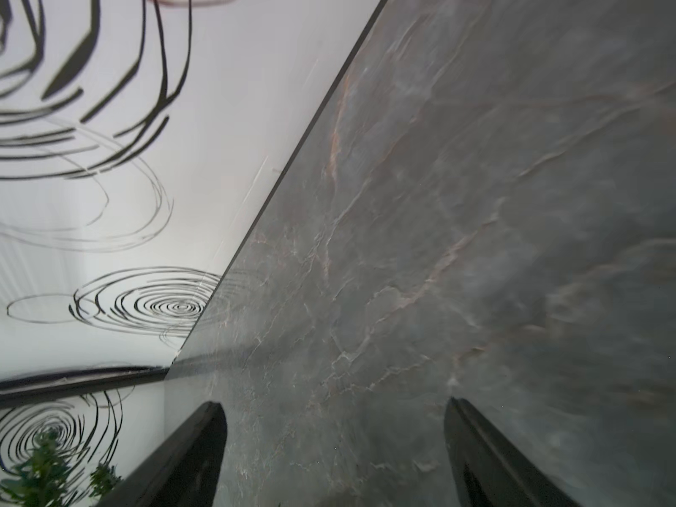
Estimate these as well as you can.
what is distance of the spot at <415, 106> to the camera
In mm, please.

153 mm

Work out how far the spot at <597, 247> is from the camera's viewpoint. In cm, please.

9.2 cm

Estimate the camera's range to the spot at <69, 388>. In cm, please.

72.7 cm

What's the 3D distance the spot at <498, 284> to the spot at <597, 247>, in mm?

32 mm

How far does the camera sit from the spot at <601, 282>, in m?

0.090 m

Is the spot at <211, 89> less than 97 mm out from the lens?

No

